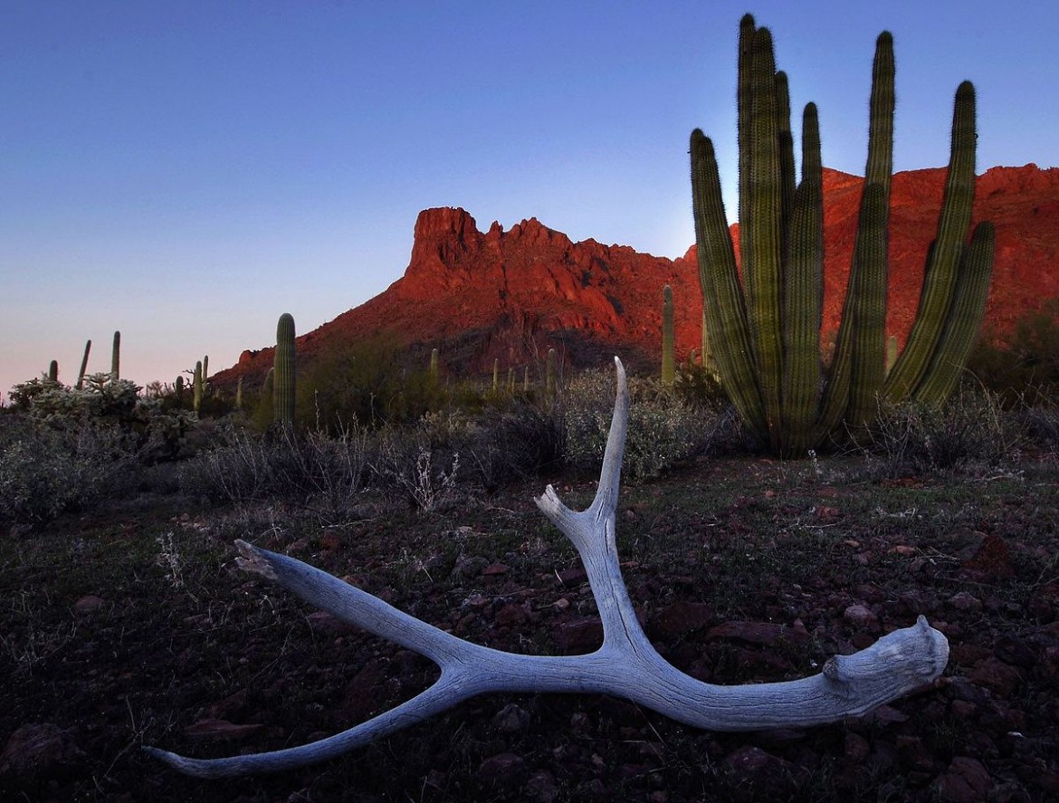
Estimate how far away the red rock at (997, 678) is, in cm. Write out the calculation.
Opposite edges: (975, 663), (1016, 683)
Physical size: about 13.0 cm
Size in the image = sqrt((1016 - 975)^2 + (683 - 663)^2) = 46 px
Focal length: about 710 px
Depth = focal length * physical size / size in the image = 710 * 13.0 / 46 = 200.7 cm
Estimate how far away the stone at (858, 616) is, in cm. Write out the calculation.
Opposite edges: (843, 616), (876, 616)
Physical size: about 12.0 cm
Size in the image = 876 - 843 = 33 px
Depth = focal length * physical size / size in the image = 710 * 12.0 / 33 = 258.2 cm
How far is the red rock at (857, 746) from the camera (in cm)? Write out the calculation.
Opposite edges: (855, 732), (855, 762)
Physical size: about 7.4 cm
Size in the image = 762 - 732 = 30 px
Depth = focal length * physical size / size in the image = 710 * 7.4 / 30 = 175.1 cm
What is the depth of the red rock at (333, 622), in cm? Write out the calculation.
Opposite edges: (305, 619), (356, 631)
Physical size: about 20.2 cm
Size in the image = sqrt((356 - 305)^2 + (631 - 619)^2) = 52 px
Depth = focal length * physical size / size in the image = 710 * 20.2 / 52 = 275.8 cm
